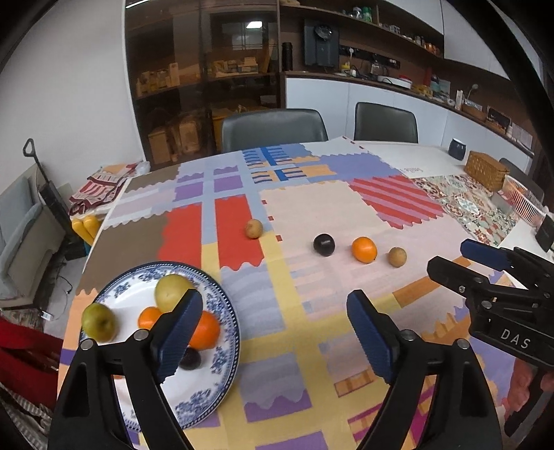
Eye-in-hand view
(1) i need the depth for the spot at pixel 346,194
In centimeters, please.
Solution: 39.7
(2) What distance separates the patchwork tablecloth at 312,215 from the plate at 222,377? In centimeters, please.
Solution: 27.4
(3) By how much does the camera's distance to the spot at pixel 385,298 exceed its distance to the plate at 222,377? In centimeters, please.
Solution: 6.8
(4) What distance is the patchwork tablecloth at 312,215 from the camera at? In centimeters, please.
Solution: 34.9
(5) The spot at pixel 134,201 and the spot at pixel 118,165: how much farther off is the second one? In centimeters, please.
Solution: 74.6
